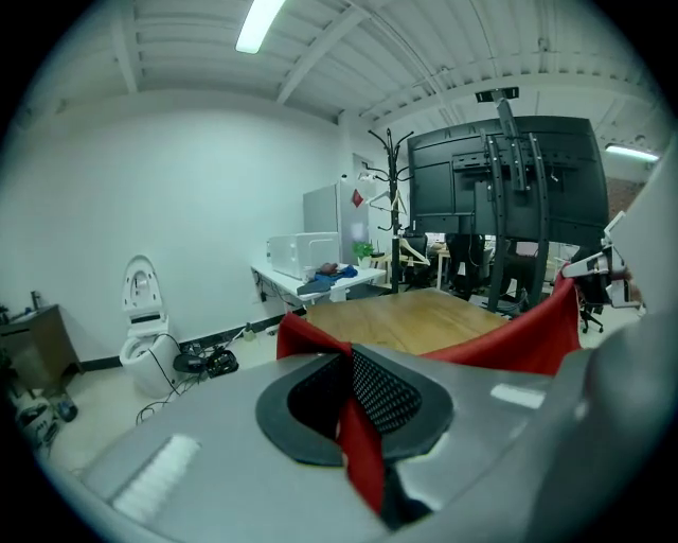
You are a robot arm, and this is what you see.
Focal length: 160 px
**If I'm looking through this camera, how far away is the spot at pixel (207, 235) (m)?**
1.16 meters

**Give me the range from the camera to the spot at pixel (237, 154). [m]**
1.19 meters

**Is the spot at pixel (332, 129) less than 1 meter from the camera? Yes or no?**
No

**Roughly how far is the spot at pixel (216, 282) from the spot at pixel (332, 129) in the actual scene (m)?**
2.34 meters

